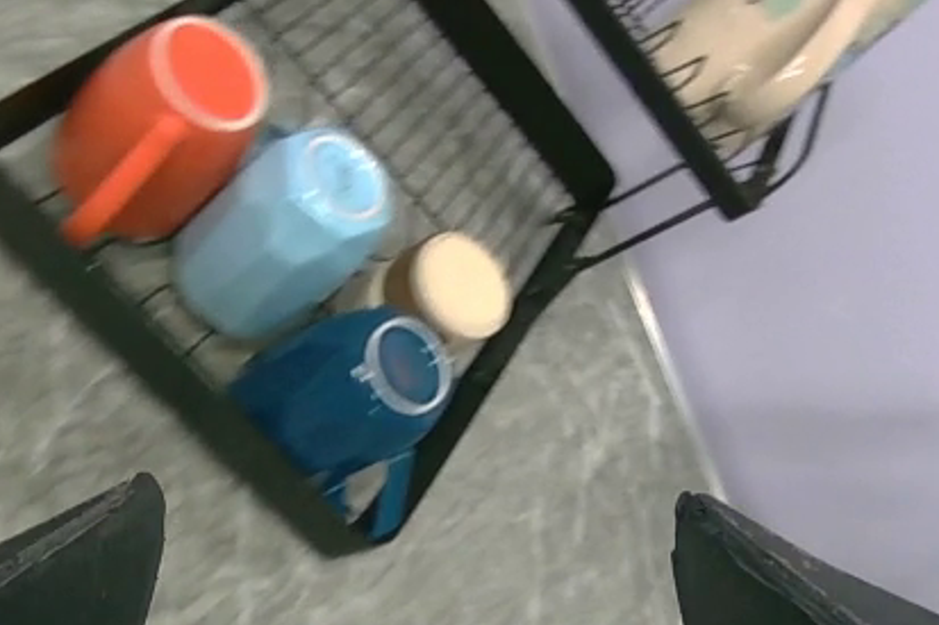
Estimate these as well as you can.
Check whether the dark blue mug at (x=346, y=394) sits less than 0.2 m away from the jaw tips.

no

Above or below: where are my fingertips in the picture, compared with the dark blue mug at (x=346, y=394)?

below

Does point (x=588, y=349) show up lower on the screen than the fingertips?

no

